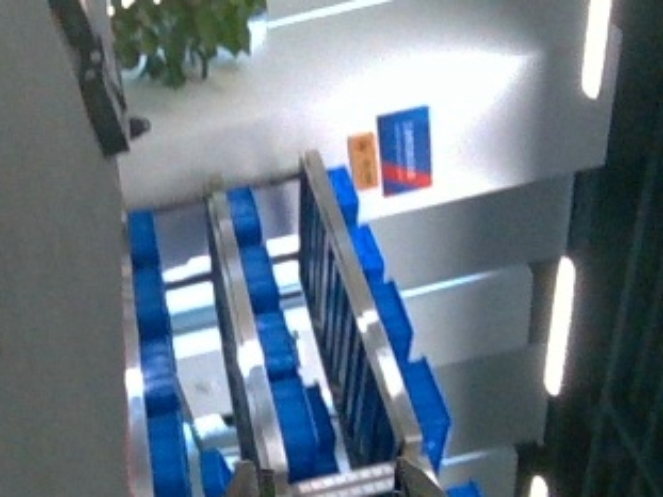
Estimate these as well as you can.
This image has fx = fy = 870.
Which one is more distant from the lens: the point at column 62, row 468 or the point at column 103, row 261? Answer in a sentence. Checking the point at column 62, row 468 against the point at column 103, row 261, the farther from the camera turns out to be the point at column 103, row 261.
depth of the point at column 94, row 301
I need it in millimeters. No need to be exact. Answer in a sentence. By my estimate, the point at column 94, row 301 is 1026 millimetres from the camera.
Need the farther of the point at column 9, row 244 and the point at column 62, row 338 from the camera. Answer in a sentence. Comparing the point at column 9, row 244 with the point at column 62, row 338, the object at greater depth is the point at column 62, row 338.
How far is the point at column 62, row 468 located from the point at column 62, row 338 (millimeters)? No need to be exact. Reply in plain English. Straight-line distance, the point at column 62, row 468 to the point at column 62, row 338: 154 millimetres.
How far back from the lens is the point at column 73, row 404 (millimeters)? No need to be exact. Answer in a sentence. Looking through the camera, the point at column 73, row 404 is about 808 millimetres away.
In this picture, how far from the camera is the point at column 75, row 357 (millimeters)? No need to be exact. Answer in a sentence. The point at column 75, row 357 appears at a camera distance of 864 millimetres.
